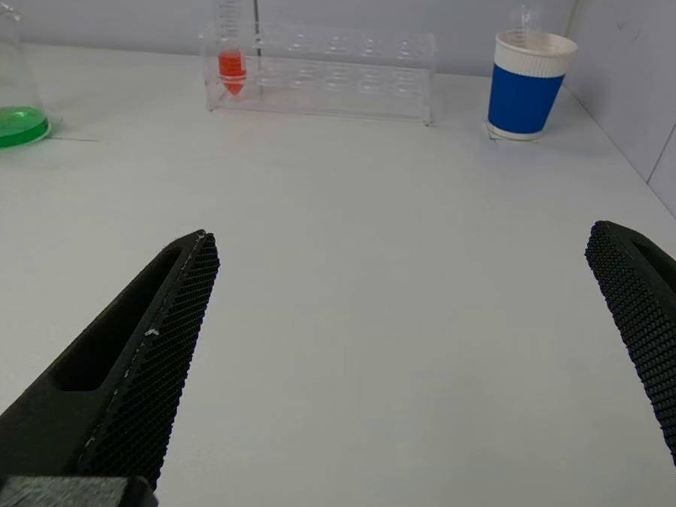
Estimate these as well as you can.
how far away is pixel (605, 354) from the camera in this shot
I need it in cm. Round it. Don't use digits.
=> Twenty-seven centimetres
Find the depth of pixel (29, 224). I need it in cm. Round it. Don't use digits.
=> Thirty-six centimetres
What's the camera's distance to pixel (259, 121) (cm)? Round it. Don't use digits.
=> Fifty-one centimetres
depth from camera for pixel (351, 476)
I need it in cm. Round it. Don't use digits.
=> Twenty-two centimetres
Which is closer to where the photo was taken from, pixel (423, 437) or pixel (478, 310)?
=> Pixel (423, 437)
